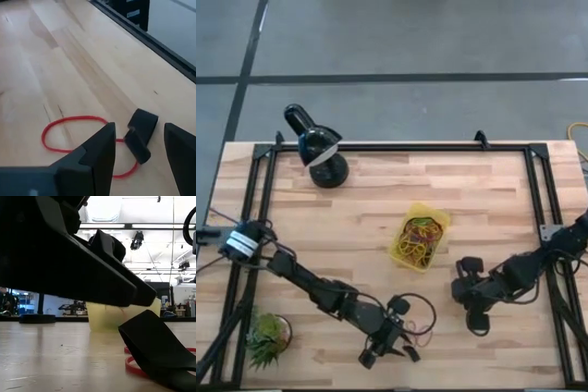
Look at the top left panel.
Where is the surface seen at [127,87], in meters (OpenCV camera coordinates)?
(0.032, -0.011, 0.185)

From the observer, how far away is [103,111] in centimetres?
17.0

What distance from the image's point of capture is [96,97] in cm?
18.3

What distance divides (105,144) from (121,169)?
2.68 inches

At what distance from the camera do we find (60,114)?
0.177 m

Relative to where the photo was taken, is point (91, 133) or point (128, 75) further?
point (128, 75)

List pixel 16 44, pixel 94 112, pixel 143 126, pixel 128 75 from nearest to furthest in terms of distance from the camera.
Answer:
1. pixel 143 126
2. pixel 94 112
3. pixel 128 75
4. pixel 16 44

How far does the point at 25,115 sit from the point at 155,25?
156.4 centimetres

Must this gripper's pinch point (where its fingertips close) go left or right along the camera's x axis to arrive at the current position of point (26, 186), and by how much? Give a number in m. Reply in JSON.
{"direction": "left", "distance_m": 0.041}

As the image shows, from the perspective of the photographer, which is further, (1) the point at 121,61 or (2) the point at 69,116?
(1) the point at 121,61

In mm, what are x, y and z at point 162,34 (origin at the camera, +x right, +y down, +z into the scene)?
(525, -523, 1389)

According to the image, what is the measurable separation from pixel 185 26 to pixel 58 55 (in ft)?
5.054

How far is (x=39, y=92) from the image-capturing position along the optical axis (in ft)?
0.657

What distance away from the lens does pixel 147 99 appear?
171 mm

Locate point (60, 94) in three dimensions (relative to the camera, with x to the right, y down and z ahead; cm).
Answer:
(-3.8, -0.4, 19.4)

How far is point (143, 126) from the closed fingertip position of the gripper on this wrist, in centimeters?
3.6

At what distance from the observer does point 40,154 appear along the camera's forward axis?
0.152 metres

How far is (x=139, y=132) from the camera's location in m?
0.137

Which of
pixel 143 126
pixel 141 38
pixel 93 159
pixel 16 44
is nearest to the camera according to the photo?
pixel 93 159

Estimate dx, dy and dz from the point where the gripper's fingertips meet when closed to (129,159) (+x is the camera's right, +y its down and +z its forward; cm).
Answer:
(-0.2, 2.8, 2.9)

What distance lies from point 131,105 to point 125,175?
6.6 cm

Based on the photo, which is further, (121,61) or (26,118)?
(121,61)

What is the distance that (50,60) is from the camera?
0.235m

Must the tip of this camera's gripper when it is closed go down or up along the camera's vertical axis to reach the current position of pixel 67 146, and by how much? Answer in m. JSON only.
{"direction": "down", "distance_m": 0.021}

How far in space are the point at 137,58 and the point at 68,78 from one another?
8.7cm

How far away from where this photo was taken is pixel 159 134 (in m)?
0.145

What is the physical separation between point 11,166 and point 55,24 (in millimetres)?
225
